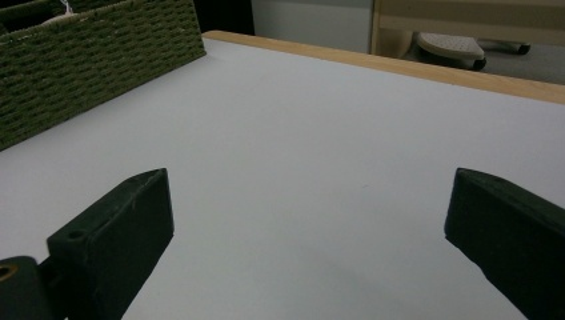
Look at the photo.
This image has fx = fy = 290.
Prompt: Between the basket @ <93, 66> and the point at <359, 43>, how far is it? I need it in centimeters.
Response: 133.5

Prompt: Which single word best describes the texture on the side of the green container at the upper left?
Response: Woven

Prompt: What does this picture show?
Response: Two dark gripper fingers are held over a mostly empty white table, with a green woven basket at the upper left.

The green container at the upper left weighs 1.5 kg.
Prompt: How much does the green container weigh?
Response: 1.5 kg

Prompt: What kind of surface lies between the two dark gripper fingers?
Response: It is a smooth white tabletop with a light wood-colored edge.

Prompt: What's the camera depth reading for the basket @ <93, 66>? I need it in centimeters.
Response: 40.8

